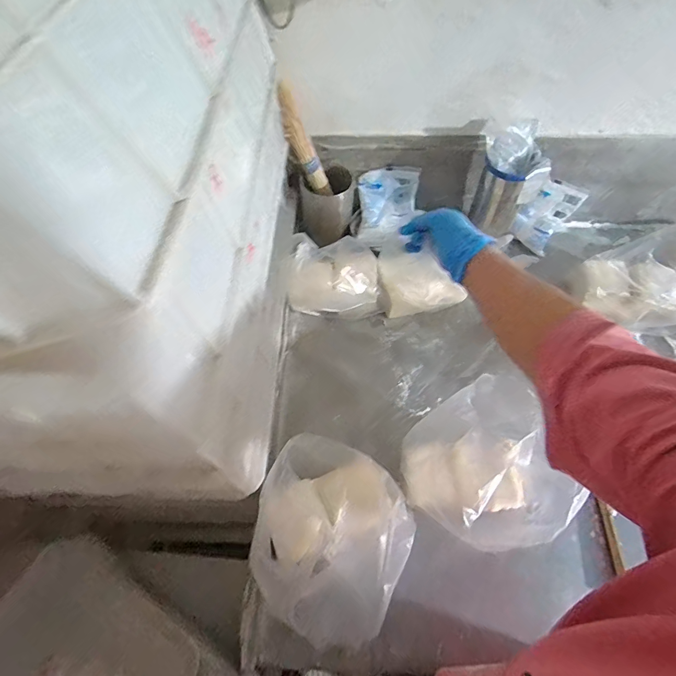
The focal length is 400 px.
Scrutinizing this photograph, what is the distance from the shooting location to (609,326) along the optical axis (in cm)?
35.8

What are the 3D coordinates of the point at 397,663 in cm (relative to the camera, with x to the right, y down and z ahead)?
(7.4, 40.1, 48.8)

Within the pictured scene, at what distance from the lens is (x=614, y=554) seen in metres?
0.55

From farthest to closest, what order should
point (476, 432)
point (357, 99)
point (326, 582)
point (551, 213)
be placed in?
point (551, 213)
point (357, 99)
point (476, 432)
point (326, 582)

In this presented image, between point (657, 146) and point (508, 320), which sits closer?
point (508, 320)

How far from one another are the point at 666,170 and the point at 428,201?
0.47 meters

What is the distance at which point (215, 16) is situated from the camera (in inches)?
12.65

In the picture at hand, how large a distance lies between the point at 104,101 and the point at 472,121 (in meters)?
0.71

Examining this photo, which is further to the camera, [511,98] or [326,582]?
[511,98]

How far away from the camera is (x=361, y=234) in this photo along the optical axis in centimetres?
83.7

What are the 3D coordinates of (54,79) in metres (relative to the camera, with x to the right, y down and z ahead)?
(-0.121, -0.110, 0.169)

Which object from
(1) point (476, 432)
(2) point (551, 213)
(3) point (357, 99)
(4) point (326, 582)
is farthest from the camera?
(2) point (551, 213)

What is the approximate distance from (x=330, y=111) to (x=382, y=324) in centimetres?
38.9

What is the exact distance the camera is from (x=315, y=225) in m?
0.81

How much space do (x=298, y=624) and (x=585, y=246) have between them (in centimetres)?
90.7

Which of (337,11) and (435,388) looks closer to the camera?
(337,11)

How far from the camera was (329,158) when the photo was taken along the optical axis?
776 millimetres

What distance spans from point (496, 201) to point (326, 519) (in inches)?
24.88

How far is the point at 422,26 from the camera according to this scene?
60.1 centimetres

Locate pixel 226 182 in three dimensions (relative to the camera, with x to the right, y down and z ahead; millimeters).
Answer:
(-108, -150, 383)

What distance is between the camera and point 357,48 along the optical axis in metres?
0.60

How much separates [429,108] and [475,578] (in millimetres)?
755

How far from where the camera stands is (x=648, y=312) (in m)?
0.71
